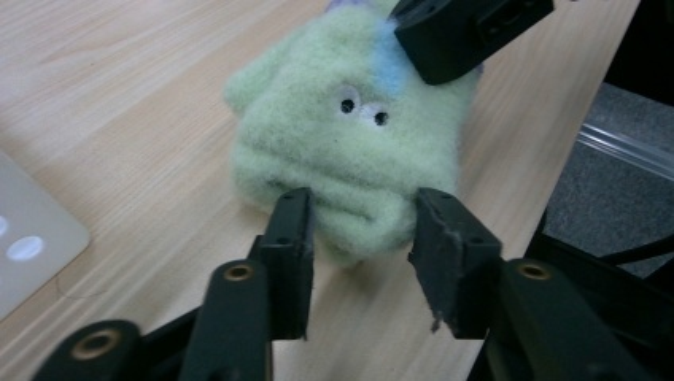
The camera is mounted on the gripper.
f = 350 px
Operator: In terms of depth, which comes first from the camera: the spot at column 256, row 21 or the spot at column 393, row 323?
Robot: The spot at column 393, row 323.
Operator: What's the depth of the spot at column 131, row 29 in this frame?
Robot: Roughly 8.3 inches.
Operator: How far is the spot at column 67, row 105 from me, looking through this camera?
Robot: Roughly 6.9 inches.
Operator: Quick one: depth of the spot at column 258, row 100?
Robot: Roughly 3.9 inches.
